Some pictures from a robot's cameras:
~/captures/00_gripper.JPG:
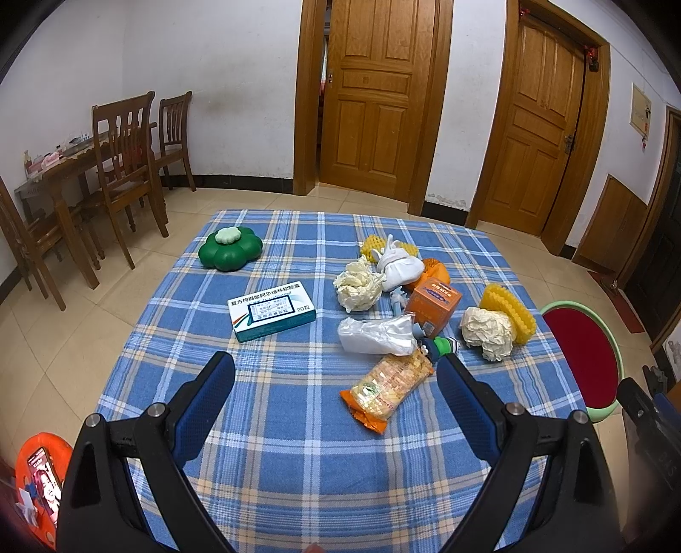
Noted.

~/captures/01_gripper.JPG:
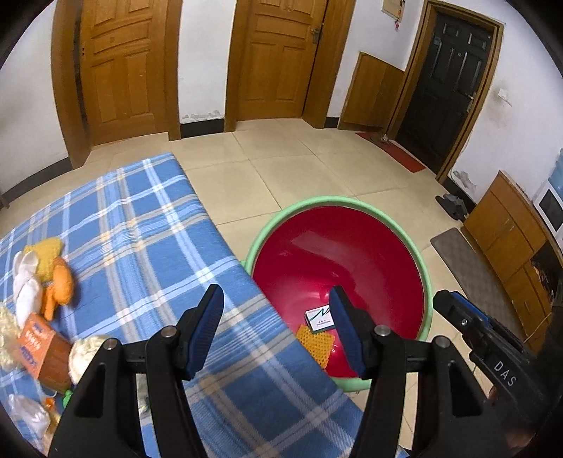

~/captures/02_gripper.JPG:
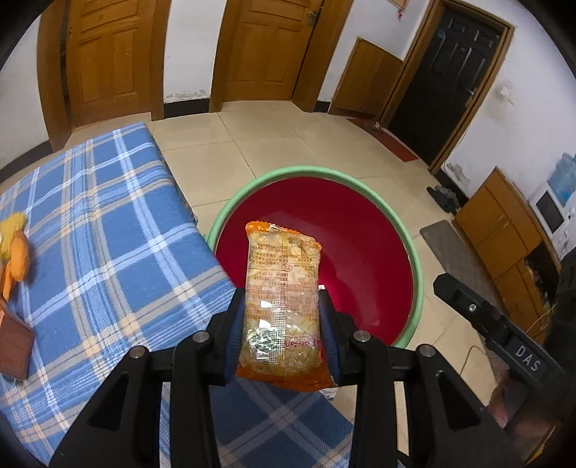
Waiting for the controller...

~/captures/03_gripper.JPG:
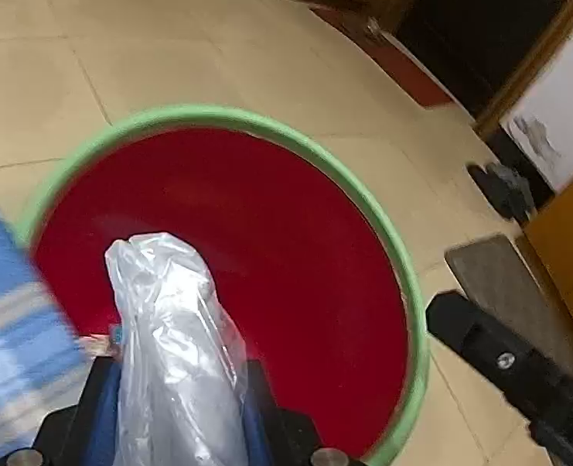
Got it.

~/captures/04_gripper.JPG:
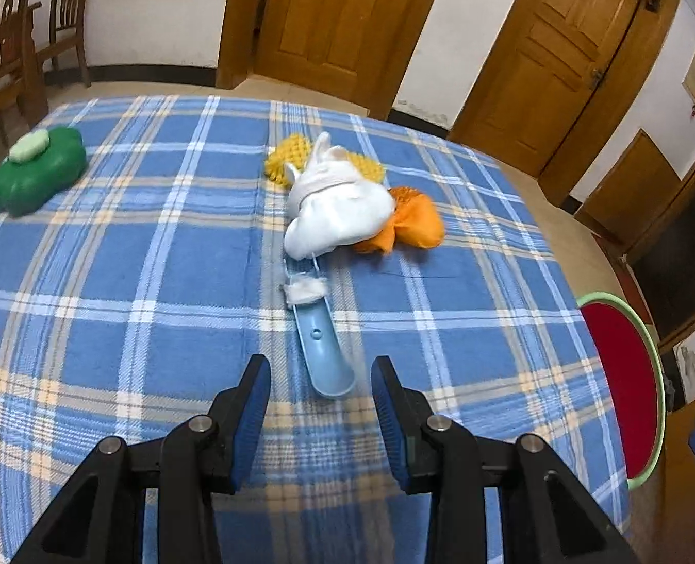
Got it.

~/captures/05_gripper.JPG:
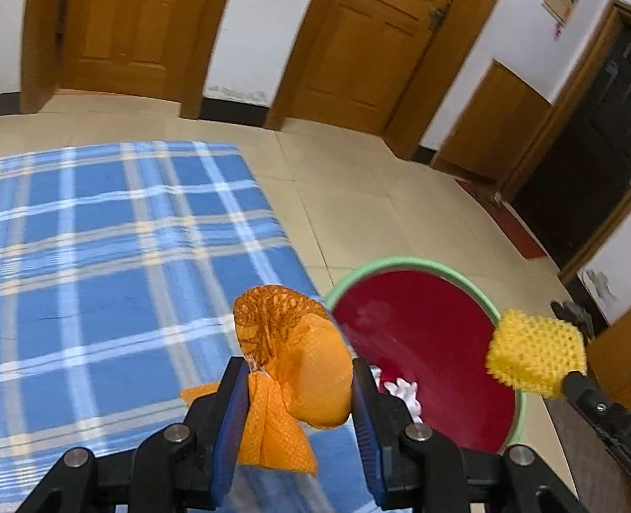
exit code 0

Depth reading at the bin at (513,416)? 28.4 centimeters
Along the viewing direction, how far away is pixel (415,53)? 185.5 centimeters
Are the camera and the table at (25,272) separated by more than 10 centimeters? yes
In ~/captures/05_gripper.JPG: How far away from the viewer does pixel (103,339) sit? 18.1 centimeters
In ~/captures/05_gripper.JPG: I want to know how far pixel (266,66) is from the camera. 149.6 centimeters
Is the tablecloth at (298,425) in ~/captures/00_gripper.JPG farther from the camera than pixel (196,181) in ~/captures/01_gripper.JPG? no
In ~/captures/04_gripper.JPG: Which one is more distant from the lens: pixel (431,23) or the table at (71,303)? pixel (431,23)
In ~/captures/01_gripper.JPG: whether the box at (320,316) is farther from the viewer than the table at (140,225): yes
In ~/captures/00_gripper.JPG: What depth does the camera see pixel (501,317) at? 24.0 centimeters
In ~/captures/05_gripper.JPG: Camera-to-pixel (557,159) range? 209.0 centimeters
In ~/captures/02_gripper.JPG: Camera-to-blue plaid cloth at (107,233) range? 14.3 centimeters
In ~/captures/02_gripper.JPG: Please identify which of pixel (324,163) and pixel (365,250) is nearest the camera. pixel (365,250)
